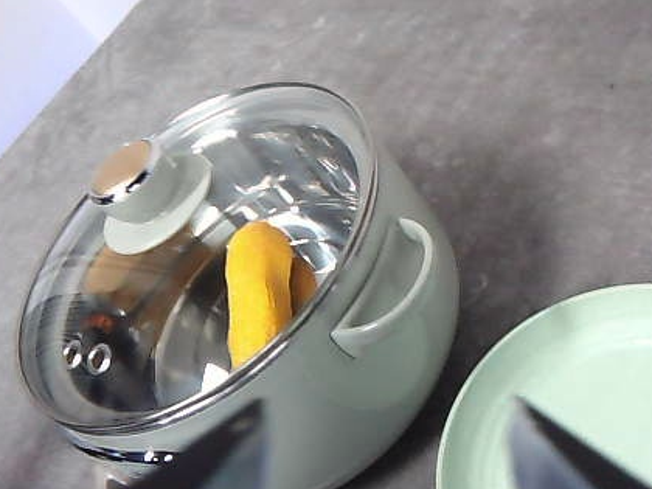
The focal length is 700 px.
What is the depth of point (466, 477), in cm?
38.1
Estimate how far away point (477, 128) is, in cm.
55.6
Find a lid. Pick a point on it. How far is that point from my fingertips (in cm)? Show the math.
Where the fingertips would meet: at (389, 415), depth ~ 13.4 cm
Lid: at (123, 332), depth ~ 47.7 cm
Forward = object depth - fingertip depth = 47.7 - 13.4 = 34.3 cm
Right of the fingertips ~ -18.1 cm
Down from the fingertips ~ 1.0 cm
Straight-line distance = sqrt(forward**2 + right**2 + down**2) = sqrt(34.3**2 + (-18.1)**2 + 1.0**2) = 38.8 cm
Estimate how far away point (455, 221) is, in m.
0.509
